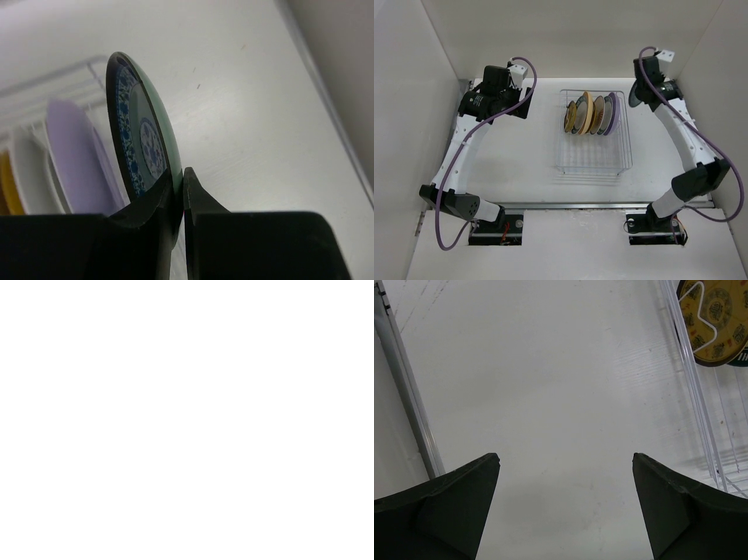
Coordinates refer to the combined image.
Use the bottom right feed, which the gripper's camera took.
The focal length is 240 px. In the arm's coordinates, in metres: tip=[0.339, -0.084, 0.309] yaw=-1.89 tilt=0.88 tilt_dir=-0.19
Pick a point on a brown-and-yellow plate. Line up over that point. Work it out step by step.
Brown-and-yellow plate: at (716, 319)
Where the gripper would land: (596, 437)
Gap right in the picture ~ 0.173 m
Gap up in the picture ~ 0.167 m
Picture right, in the arm's axes = (cos(yaw), sin(yaw)) = (cos(-1.89), sin(-1.89)) = (-0.314, -0.949)
Picture up, in the arm's axes = (-sin(yaw), cos(yaw)) = (0.949, -0.314)
Move = gap right * picture right + gap up * picture up = 0.173 * (-0.314, -0.949) + 0.167 * (0.949, -0.314) = (0.104, -0.217) m
New position = tip + move = (0.339, -0.084) + (0.104, -0.217) = (0.443, -0.301) m
Distance to move = sqrt(0.104**2 + (-0.217)**2) = 0.241 m
Lined up to begin with (within 0.02 m)? 0.241 >= 0.02, so no
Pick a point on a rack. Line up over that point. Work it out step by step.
Rack: at (698, 404)
Where the gripper would land: (596, 437)
Gap right in the picture ~ 0.175 m
Gap up in the picture ~ 0.057 m
Picture right, in the arm's axes = (cos(yaw), sin(yaw)) = (cos(-1.89), sin(-1.89)) = (-0.314, -0.949)
Picture up, in the arm's axes = (-sin(yaw), cos(yaw)) = (0.949, -0.314)
Move = gap right * picture right + gap up * picture up = 0.175 * (-0.314, -0.949) + 0.057 * (0.949, -0.314) = (-0.001, -0.184) m
New position = tip + move = (0.339, -0.084) + (-0.001, -0.184) = (0.338, -0.268) m
Distance to move = sqrt((-0.001)**2 + (-0.184)**2) = 0.184 m
Lined up to begin with (within 0.02 m)? 0.184 >= 0.02, so no
